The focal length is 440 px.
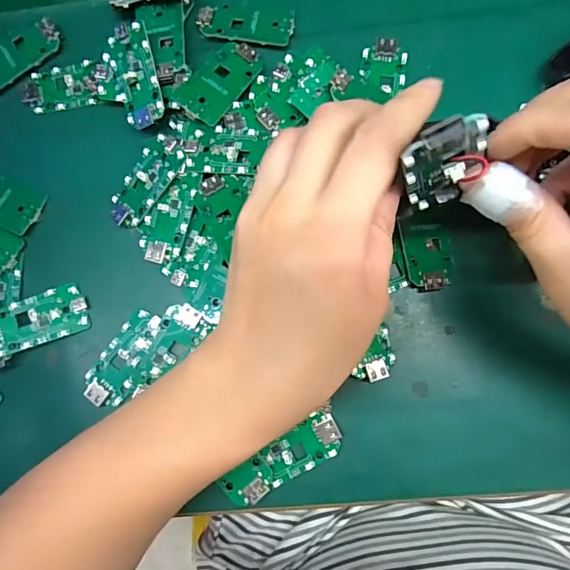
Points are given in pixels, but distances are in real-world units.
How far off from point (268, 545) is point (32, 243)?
291mm

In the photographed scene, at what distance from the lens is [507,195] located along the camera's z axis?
0.551ft

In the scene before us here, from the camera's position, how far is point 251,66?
0.287 m

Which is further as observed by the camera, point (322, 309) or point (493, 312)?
point (493, 312)

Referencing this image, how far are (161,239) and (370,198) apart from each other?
0.535 ft

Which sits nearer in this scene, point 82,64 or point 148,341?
point 148,341

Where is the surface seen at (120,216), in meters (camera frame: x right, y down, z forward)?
(-0.106, -0.044, 0.282)

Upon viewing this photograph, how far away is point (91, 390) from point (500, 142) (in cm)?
25.7

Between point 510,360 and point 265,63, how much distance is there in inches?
9.52

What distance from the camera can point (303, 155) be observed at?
0.165 meters

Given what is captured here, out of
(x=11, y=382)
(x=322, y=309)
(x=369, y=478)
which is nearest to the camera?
(x=322, y=309)

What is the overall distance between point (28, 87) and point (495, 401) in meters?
0.369

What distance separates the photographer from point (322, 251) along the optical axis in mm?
148

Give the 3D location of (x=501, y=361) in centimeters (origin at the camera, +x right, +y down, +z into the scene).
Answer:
(12.8, 4.5, 25.8)

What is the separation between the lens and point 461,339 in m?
0.262

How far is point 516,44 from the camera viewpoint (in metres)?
0.272

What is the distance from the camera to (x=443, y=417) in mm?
261

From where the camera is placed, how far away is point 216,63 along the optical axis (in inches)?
11.22

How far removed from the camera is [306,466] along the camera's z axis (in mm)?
255

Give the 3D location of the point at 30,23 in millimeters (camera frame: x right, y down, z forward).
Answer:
(-177, -181, 305)

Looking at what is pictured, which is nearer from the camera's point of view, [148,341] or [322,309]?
[322,309]

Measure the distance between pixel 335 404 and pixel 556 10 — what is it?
0.278m

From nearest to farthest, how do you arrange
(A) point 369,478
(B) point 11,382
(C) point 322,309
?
(C) point 322,309, (A) point 369,478, (B) point 11,382
